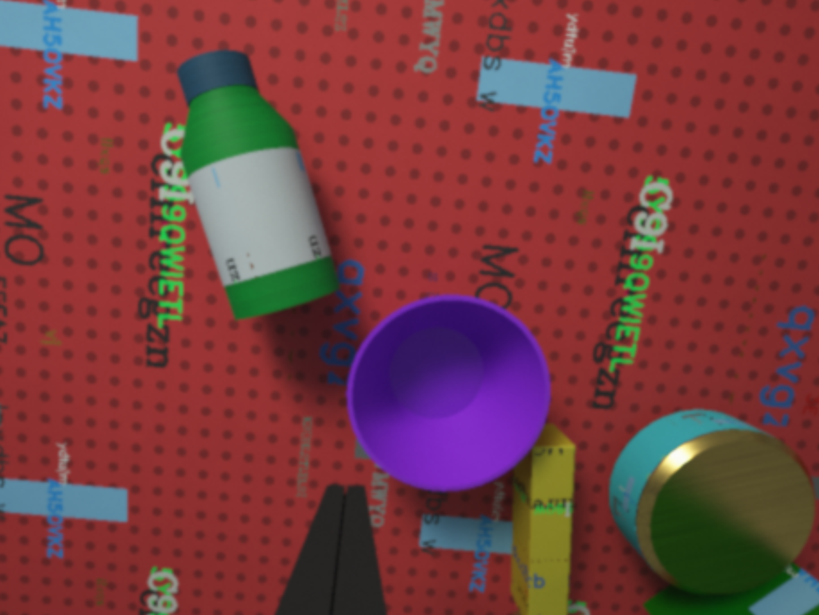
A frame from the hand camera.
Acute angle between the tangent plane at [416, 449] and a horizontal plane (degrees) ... 63
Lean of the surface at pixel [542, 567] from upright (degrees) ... 90
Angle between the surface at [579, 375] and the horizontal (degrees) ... 0
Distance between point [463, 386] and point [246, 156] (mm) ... 146
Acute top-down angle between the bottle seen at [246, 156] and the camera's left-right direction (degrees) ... 75
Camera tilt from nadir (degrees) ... 9
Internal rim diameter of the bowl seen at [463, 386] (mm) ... 83
